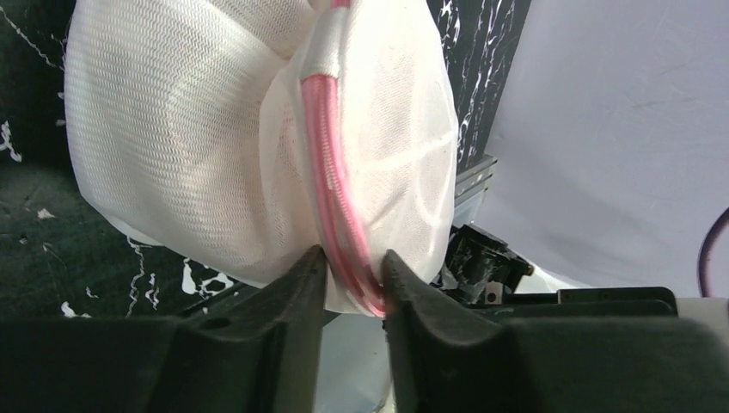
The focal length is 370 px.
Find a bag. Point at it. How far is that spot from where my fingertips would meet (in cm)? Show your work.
Where the fingertips would meet: pixel (351, 254), depth ≈ 14.9 cm
Bag: pixel (261, 120), depth ≈ 13.0 cm
Forward = object depth - fingertip depth = 13.0 - 14.9 = -1.9 cm
Right of the fingertips ≈ -3.1 cm
Down from the fingertips ≈ -4.9 cm
Straight-line distance = sqrt(forward^2 + right^2 + down^2) = sqrt((-1.9)^2 + (-3.1)^2 + (-4.9)^2) = 6.1 cm
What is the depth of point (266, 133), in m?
0.13
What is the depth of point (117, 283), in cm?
20.8
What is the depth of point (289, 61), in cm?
13.3
